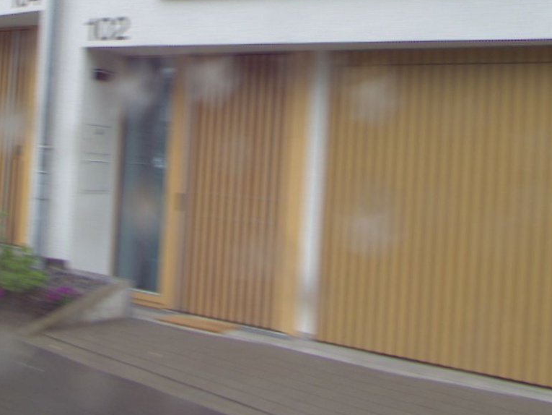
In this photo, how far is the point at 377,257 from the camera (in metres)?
5.70

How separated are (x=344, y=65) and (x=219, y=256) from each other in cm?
189

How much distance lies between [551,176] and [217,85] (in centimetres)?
274

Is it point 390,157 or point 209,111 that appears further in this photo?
point 209,111

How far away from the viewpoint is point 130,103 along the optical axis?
628 cm

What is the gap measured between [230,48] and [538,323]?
293cm

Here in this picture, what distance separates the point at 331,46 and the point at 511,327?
7.52 feet

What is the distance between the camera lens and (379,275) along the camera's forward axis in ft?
18.7

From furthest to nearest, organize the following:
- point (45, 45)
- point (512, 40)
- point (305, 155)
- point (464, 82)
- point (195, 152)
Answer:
point (45, 45)
point (195, 152)
point (305, 155)
point (464, 82)
point (512, 40)

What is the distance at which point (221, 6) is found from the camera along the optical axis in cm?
566

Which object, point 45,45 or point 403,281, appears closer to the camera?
point 403,281

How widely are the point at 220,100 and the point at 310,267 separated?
1605 millimetres

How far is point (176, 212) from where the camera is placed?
7.16m

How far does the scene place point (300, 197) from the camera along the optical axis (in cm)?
593

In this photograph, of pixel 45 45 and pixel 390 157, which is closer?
pixel 390 157

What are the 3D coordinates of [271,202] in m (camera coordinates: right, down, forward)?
(-0.05, -0.05, 6.05)

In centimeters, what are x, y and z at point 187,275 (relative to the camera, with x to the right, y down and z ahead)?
(-87, 63, 695)

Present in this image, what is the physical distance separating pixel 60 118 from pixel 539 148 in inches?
175

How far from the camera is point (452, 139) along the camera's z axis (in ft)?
17.9

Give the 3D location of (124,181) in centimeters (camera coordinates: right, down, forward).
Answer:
(-138, -22, 635)

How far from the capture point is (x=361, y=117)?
575 centimetres

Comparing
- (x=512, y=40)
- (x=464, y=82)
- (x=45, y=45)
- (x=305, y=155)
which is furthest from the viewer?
(x=45, y=45)

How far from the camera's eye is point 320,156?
19.2 feet
